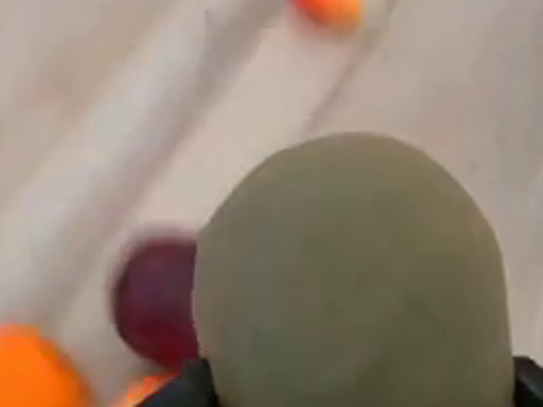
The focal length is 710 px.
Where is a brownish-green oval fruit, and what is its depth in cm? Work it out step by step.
Position in the image: (351, 309)
Edge pixels: (222, 401), (508, 359)
Size in pixels = sqrt((508 - 222)**2 + (401 - 359)**2) = 289 px
Real size ~ 3.8 cm
Depth = focal length * real size / size in pixels = 710 * 3.8 / 289 = 9.3 cm
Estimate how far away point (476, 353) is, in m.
0.091
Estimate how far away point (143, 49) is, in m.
0.327
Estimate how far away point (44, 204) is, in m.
0.290
